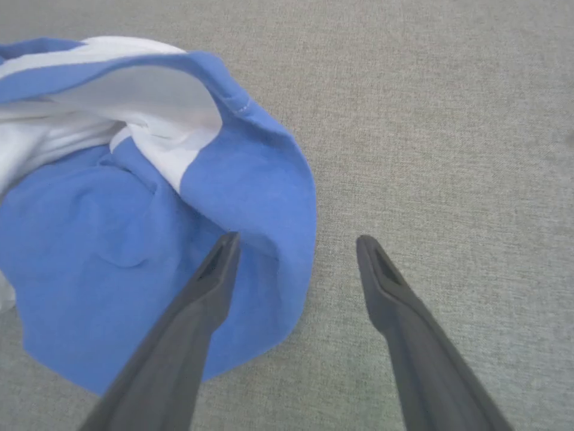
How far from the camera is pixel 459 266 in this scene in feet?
0.462

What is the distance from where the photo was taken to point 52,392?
0.459 feet

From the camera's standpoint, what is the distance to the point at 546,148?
0.159 m

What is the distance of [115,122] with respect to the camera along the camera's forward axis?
139 millimetres

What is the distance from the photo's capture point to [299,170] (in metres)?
0.115

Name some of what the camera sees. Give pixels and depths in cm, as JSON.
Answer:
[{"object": "garment", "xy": [132, 227], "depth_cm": 12.5}]

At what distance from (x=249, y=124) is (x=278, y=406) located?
12.0 centimetres

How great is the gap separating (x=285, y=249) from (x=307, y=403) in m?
0.074

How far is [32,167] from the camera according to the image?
0.140 metres

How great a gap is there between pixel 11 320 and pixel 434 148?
9.93 inches

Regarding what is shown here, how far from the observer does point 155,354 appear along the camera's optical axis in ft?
0.202

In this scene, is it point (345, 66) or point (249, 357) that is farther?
point (345, 66)

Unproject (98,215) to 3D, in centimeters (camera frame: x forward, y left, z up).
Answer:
(12.5, 8.0, 0.0)

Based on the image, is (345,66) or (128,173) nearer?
(128,173)

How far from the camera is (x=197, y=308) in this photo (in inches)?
2.90

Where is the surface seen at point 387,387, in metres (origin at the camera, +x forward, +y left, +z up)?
(0.126, -0.043, -0.074)

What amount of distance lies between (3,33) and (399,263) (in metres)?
0.396

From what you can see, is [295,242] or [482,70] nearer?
[295,242]
